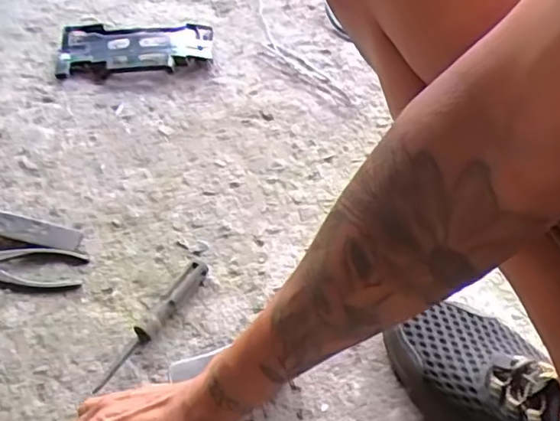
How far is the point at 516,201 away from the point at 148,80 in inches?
24.53

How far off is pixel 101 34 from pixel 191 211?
12.79 inches

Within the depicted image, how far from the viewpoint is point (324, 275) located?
29.9 cm

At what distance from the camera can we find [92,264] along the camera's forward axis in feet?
1.962

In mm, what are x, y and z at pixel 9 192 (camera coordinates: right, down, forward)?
(-301, -20, 662)

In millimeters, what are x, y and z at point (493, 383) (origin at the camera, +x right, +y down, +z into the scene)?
(160, 129, 444)

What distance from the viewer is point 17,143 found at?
70.6cm

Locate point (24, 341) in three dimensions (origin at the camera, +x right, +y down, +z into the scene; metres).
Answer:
(-0.233, 0.119, 0.544)

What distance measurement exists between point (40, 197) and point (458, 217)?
52.4 cm

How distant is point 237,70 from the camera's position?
2.623 feet

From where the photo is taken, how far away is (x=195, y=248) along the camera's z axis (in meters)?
0.615

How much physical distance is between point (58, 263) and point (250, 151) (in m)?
0.250

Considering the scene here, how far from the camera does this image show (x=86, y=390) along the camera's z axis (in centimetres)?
51.1

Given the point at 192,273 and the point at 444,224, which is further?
the point at 192,273

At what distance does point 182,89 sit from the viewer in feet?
2.561

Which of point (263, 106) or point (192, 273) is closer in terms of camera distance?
point (192, 273)

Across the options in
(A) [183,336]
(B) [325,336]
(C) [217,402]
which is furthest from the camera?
(A) [183,336]

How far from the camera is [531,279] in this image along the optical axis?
0.338 m

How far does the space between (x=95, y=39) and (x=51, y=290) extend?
14.88 inches

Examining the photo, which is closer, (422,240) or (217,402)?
(422,240)

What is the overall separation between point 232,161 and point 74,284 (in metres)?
0.225

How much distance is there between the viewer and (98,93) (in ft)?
2.538

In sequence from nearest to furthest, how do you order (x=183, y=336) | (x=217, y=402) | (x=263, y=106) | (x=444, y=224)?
(x=444, y=224), (x=217, y=402), (x=183, y=336), (x=263, y=106)
